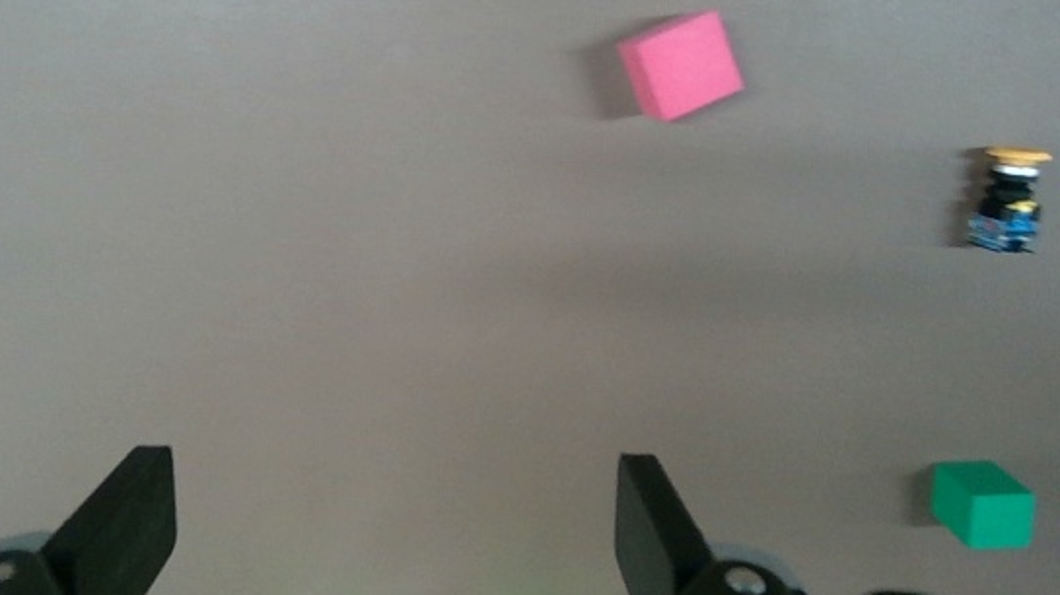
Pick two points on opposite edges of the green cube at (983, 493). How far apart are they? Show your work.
Actual span ≈ 7.1 cm
Edge pixels: (983, 461), (983, 547)
Apparent span = 547 − 461 = 86 px
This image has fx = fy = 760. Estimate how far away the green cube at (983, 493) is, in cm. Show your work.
Distance = focal length × actual span / apparent span = 760 × 7.1 / 86 = 62.7 cm
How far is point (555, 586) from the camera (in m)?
0.69
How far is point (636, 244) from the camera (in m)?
0.62
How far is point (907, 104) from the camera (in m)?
0.59
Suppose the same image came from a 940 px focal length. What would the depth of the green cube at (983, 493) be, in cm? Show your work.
Distance = focal length × actual span / apparent span = 940 × 7.1 / 86 = 77.6 cm
